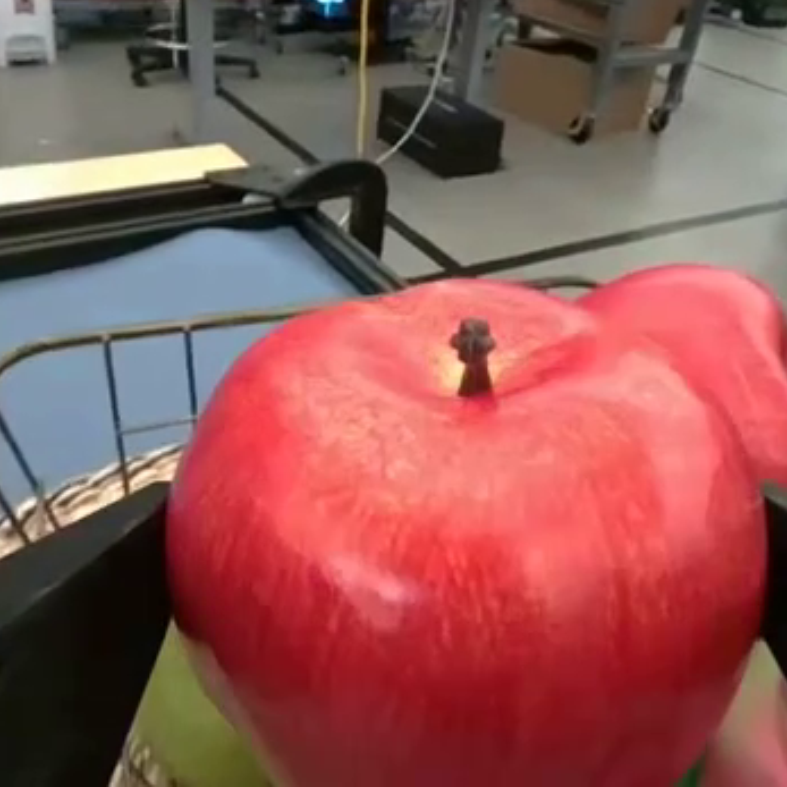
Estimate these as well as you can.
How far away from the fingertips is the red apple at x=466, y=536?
4.1 centimetres.

